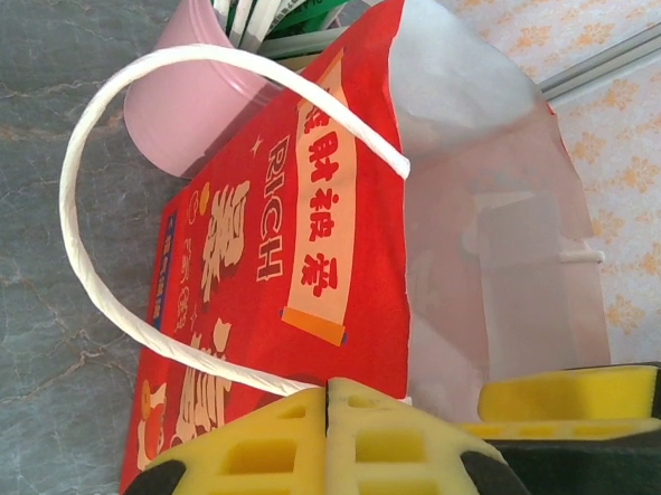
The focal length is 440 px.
> For my depth test, please say which of the bag @ (268,284) and the pink cup @ (194,94) is the farther object. Use a full sentence.
In terms of distance to the camera, between the bag @ (268,284) and the pink cup @ (194,94) the larger belongs to the pink cup.
> checking depth order, pixel (308,355) or pixel (215,434) nearer the camera? Use a full sentence.
In the comparison between pixel (308,355) and pixel (215,434), the closer to the camera is pixel (215,434).
> What depth does the camera see pixel (568,127) at? Use a full sentence.
The camera sees pixel (568,127) at a depth of 30.7 inches.
> Depth reading at pixel (145,133)? Use a full sentence.
The camera sees pixel (145,133) at a depth of 13.2 inches.
> From where this photo was taken, how far away is pixel (568,438)? Use a full sentence.
As far as I can tell, pixel (568,438) is 3.4 inches from the camera.
> How far does the camera sit from pixel (283,49)? Use a full sentence.
The distance from the camera to pixel (283,49) is 11.7 inches.
> I need the actual distance from the pink cup @ (194,94) to the bag @ (268,284), not the on-screen one. Use a full sentence.
The vector from the pink cup @ (194,94) to the bag @ (268,284) has a length of 6.6 inches.
> I want to know how far pixel (622,133) is from the camera. Use a full sentence.
The photo places pixel (622,133) at a depth of 27.9 inches.
